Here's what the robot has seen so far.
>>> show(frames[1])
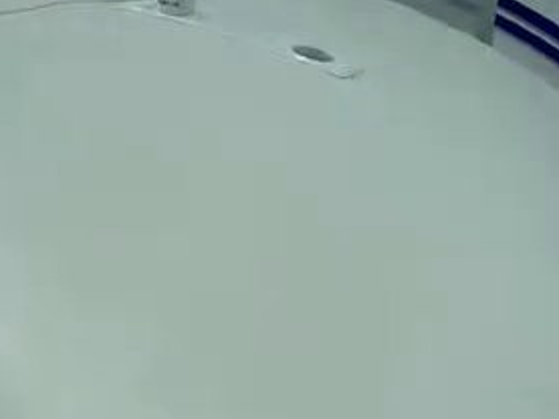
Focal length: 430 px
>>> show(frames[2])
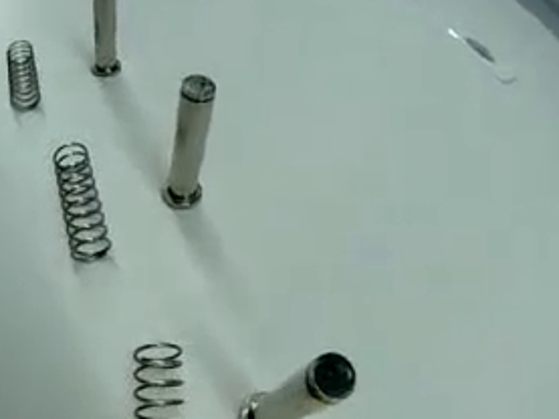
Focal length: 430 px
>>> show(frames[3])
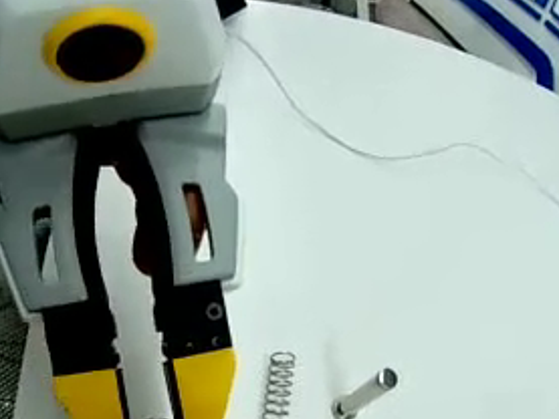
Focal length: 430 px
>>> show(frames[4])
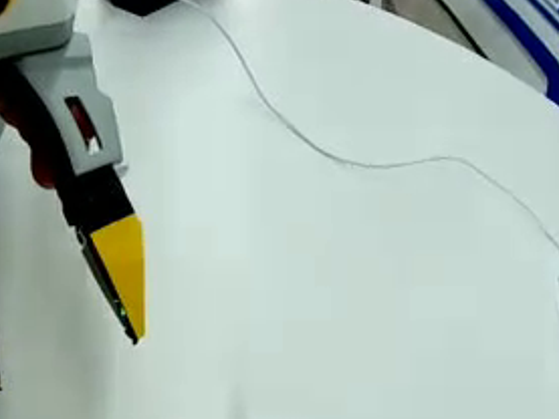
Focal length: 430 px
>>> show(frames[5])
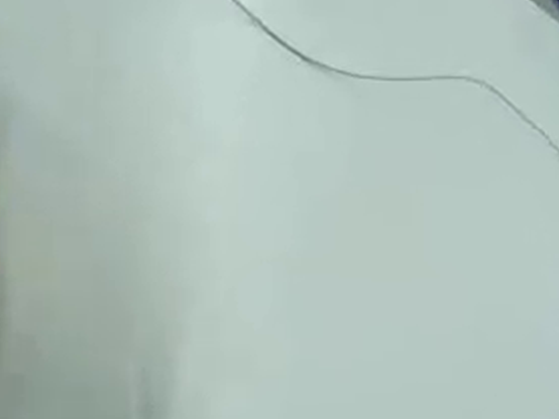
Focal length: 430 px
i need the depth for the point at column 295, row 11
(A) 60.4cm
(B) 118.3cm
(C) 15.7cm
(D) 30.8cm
(D) 30.8cm
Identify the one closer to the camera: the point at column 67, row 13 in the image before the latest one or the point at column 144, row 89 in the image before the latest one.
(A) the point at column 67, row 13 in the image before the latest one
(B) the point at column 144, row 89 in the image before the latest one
(A) the point at column 67, row 13 in the image before the latest one
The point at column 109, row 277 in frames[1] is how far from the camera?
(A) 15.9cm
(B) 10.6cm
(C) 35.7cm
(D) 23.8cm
(A) 15.9cm
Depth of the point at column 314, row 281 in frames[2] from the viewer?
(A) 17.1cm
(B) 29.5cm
(A) 17.1cm
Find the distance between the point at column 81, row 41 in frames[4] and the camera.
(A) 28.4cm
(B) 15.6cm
(B) 15.6cm
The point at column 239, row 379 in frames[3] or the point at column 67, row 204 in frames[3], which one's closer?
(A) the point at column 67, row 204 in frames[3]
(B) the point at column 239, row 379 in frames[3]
(A) the point at column 67, row 204 in frames[3]
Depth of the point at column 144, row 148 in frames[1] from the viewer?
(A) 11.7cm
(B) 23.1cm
(B) 23.1cm
